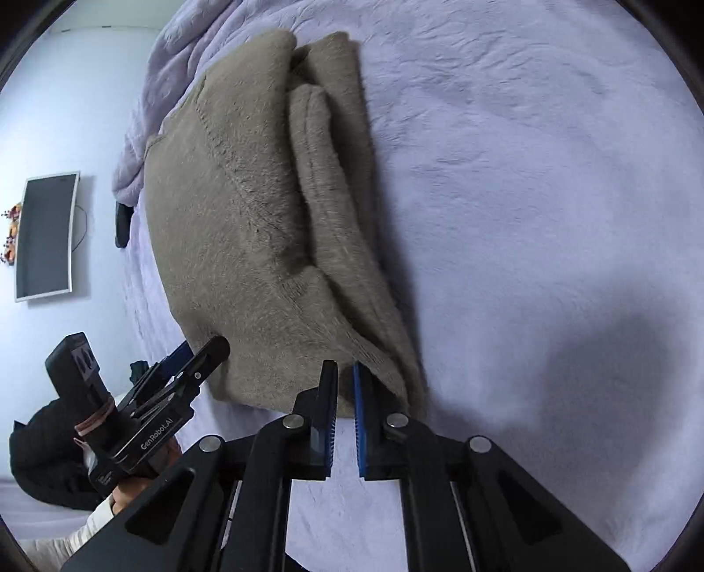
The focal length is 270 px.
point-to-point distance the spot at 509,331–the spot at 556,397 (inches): 1.2
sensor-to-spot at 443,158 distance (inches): 3.5
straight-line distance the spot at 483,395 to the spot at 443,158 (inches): 3.6
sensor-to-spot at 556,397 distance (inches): 2.8
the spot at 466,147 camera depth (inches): 3.2
